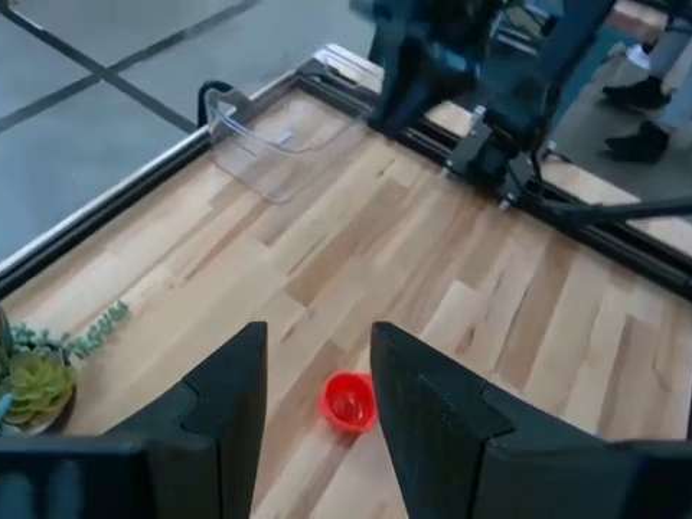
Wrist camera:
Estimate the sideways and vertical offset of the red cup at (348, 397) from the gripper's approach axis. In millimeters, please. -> Right by 59 millimeters / down by 256 millimeters
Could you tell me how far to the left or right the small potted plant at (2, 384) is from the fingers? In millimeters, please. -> Left by 252 millimeters
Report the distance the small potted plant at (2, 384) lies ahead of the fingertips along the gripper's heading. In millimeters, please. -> 241 millimeters
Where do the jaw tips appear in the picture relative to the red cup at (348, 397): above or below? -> Above
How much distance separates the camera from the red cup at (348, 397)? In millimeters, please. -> 509 millimeters
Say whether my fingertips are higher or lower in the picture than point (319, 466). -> Higher
